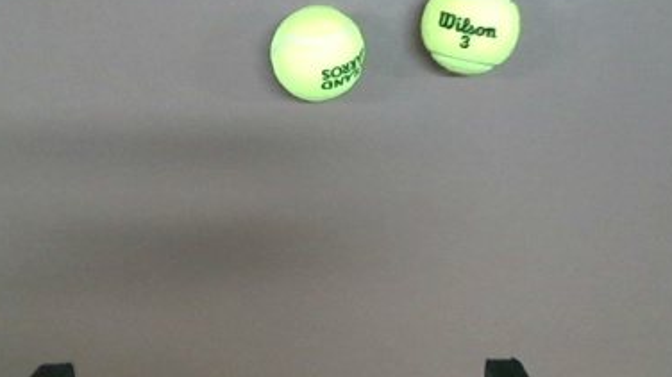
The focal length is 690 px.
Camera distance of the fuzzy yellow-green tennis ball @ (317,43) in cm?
Approximately 47.1 centimetres.
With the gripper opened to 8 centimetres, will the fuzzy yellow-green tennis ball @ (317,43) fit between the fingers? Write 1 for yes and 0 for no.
1
